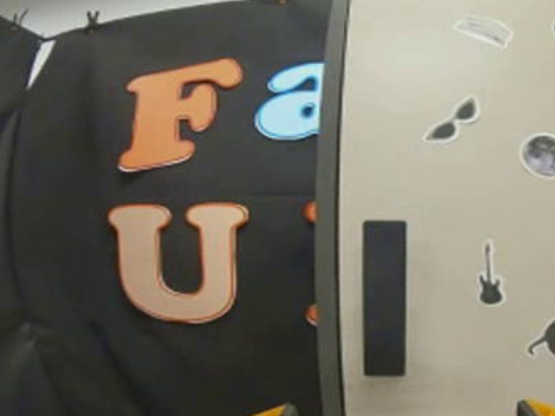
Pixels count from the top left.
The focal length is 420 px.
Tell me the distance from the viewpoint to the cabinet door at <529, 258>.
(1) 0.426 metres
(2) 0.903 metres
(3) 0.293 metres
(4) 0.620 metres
3

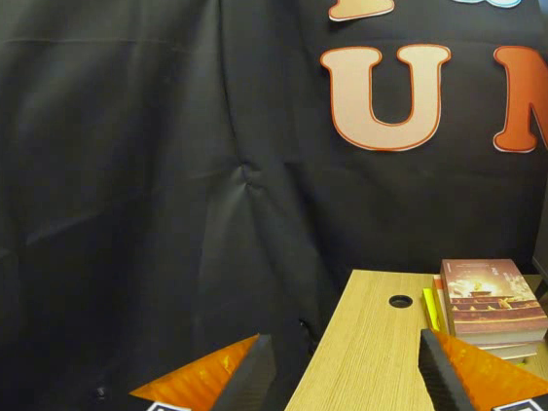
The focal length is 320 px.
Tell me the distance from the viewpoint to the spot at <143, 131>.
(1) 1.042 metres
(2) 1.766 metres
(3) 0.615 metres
3

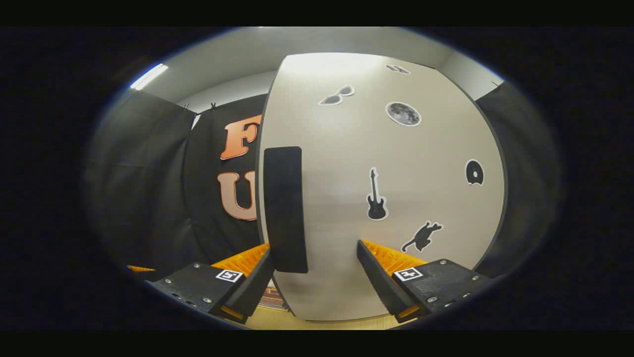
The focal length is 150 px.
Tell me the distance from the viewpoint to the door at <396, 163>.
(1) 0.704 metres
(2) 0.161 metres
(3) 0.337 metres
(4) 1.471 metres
2

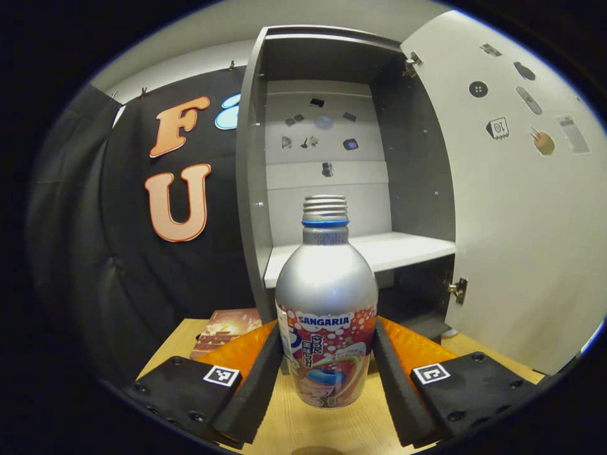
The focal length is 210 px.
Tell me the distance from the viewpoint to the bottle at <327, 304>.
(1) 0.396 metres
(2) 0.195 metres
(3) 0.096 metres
3

